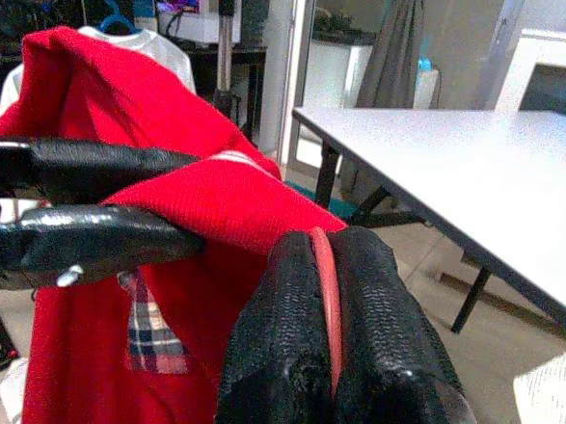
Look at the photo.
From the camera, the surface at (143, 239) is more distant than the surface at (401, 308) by 45 mm.
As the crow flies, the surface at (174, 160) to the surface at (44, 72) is 111 mm.
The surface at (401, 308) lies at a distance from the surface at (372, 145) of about 538 mm.
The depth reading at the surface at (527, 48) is 999 mm.
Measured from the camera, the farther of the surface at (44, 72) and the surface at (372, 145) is the surface at (372, 145).
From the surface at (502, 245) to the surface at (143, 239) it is 341 mm.
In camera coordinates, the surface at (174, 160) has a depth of 124 mm.
